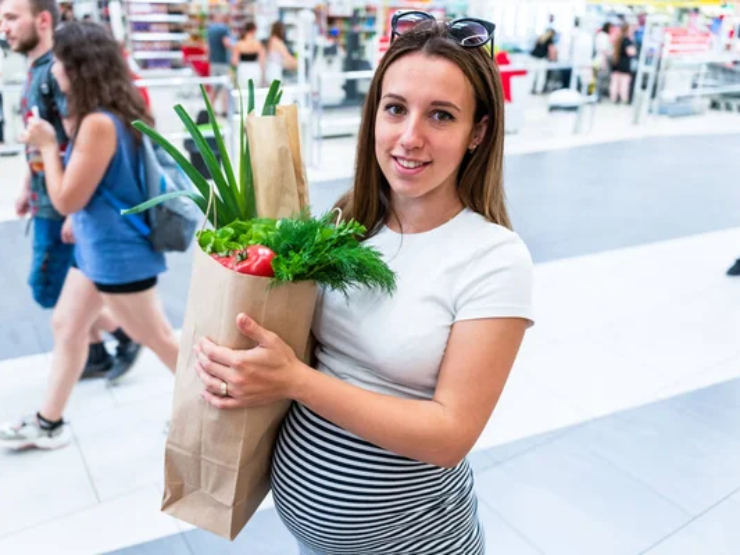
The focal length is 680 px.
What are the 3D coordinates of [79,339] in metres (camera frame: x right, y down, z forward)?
(-1.04, 0.22, 2.41)

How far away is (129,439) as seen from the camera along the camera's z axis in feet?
8.41

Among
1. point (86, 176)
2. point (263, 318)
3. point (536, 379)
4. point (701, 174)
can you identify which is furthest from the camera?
point (701, 174)

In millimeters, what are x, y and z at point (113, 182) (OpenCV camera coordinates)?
(-826, -306, 2172)

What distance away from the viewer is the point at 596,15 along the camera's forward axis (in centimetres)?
1136

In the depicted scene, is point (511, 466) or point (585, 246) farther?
point (585, 246)

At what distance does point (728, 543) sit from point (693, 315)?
1905 millimetres

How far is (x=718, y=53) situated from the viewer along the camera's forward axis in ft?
36.6

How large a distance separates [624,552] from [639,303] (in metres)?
2.15

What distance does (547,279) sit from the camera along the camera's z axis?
14.0 ft

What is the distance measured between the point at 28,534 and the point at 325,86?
338 inches

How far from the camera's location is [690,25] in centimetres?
1292

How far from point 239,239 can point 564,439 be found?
80.5 inches

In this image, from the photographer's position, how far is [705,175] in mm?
7040

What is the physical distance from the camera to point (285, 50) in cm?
851

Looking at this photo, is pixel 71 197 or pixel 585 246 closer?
pixel 71 197

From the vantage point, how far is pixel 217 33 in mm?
8958

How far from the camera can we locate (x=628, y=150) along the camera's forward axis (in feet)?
26.6

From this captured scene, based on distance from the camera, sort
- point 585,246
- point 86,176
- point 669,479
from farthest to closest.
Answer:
point 585,246 > point 669,479 > point 86,176

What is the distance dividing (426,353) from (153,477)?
1.68 meters

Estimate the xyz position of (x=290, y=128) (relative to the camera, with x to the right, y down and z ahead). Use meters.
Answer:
(-0.13, -0.25, 1.11)

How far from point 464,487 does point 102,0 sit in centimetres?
914
